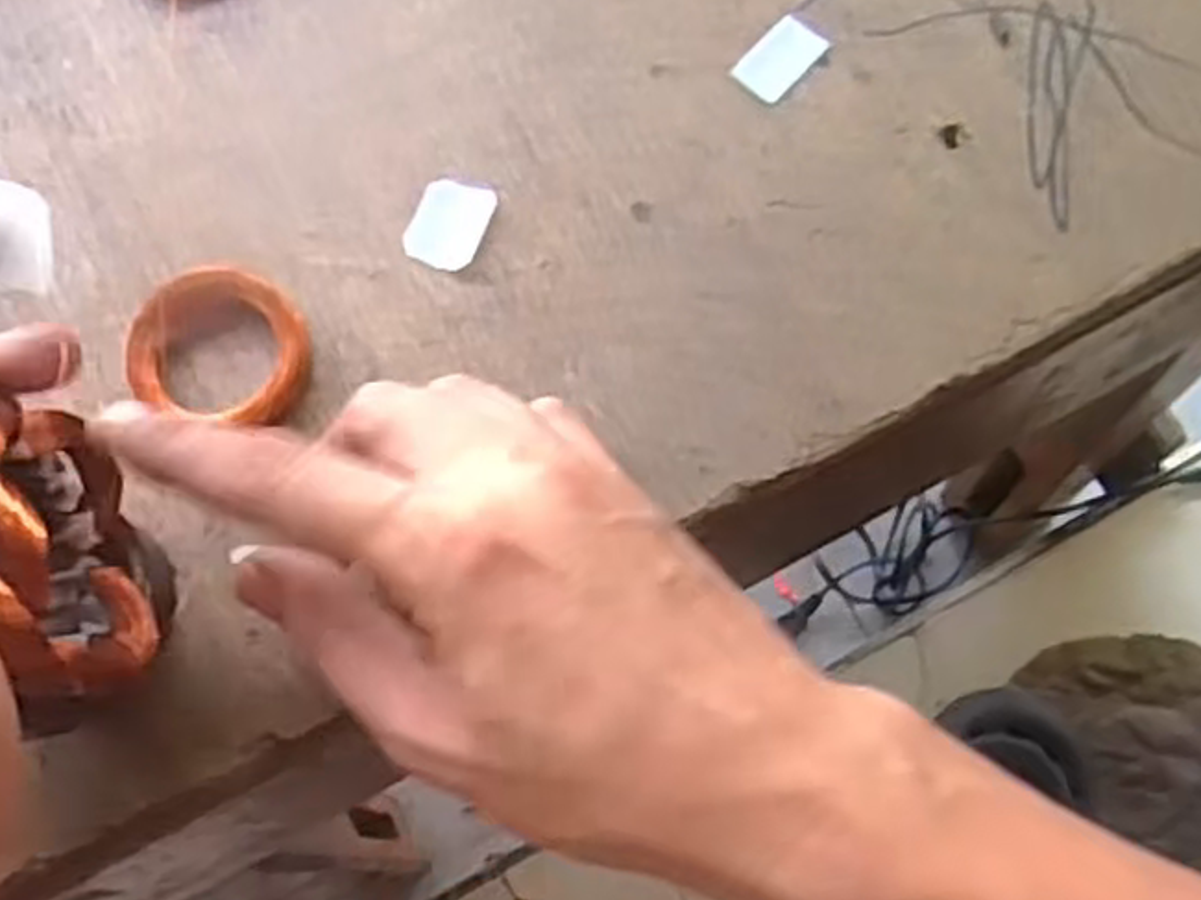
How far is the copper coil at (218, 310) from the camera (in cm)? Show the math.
Opposite edges: (123, 353), (313, 353)
Real size: about 4.9 cm
Size in the image = 313 - 123 = 190 px
Focal length: about 1290 px
Distance from the camera = focal length * real size / size in the image = 1290 * 4.9 / 190 = 33.3 cm
